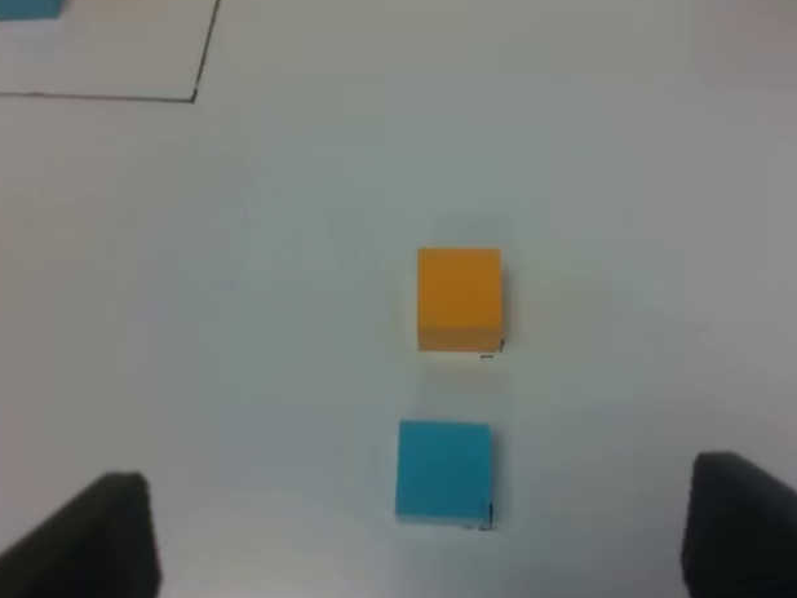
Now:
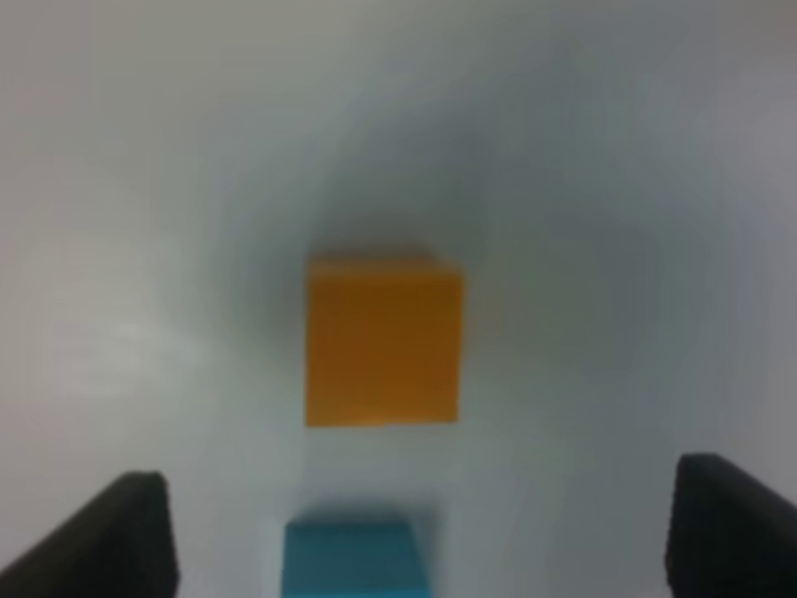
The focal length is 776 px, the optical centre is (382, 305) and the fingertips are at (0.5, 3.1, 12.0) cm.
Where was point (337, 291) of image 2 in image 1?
[431, 251]
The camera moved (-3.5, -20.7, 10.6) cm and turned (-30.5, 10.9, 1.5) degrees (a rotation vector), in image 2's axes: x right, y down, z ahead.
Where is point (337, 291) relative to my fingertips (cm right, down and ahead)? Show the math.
Match in image 1: (431, 251)
Lens distortion: small
With the camera's turn undone = (431, 251) rotated by (30.5, -10.9, -1.5) degrees = (265, -231)
Shift in y = -231 - 291 = -522 px
Pixels from centre = -231 - 305 = -536 px
Depth = (focal length * move down - pixels from centre * move ahead) / shift = (776 * (-20.7) - (-536) * 10.6) / (-522) = (-16063.2 - (-5681.6)) / (-522) = -10381.6 / (-522) = 19.9 cm
Right of the camera = (x - centre x) * depth / focal length = (337 - 382) * 19.9 / 776 = -1.2 cm
Down from the camera = (y - centre y) * depth / focal length = (291 - 305) * 19.9 / 776 = -0.4 cm
Offset = (right, down, depth) - fingertips = (-1.2, -0.4, 19.9) - (0.5, 3.1, 12.0) = (-1.7, -3.5, 7.9) cm
Between the fingers? no
